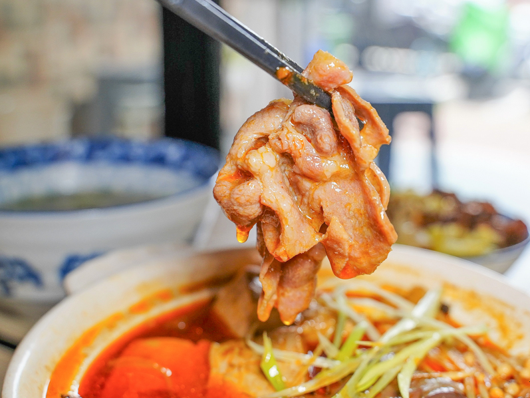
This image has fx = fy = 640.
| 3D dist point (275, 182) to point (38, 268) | 5.4 inches |
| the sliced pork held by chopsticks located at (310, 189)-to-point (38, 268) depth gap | 2.6 inches |
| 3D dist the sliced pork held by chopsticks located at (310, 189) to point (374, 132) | 1.2 inches |
